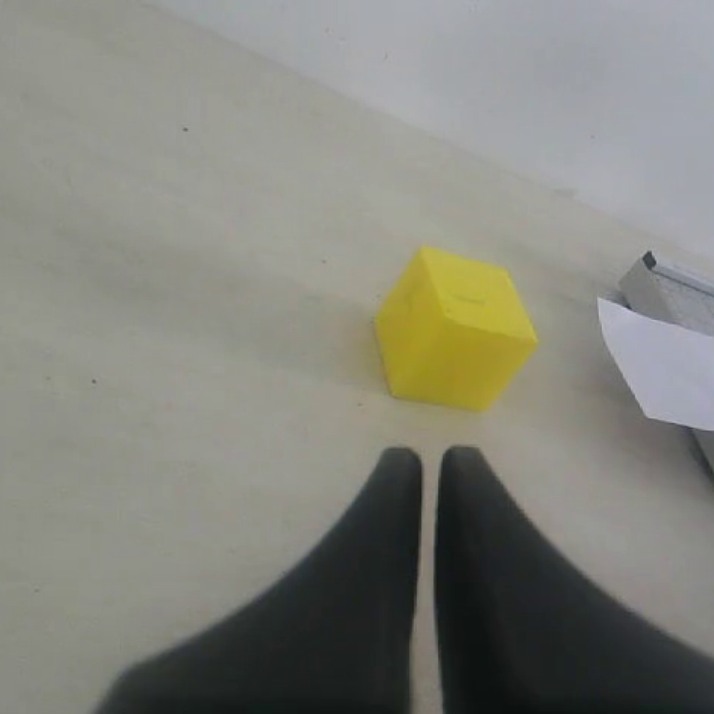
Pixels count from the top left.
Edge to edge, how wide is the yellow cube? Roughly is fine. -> 9cm
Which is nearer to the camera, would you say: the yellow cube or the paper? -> the yellow cube
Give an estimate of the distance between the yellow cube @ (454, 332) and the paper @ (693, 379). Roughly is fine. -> 22cm
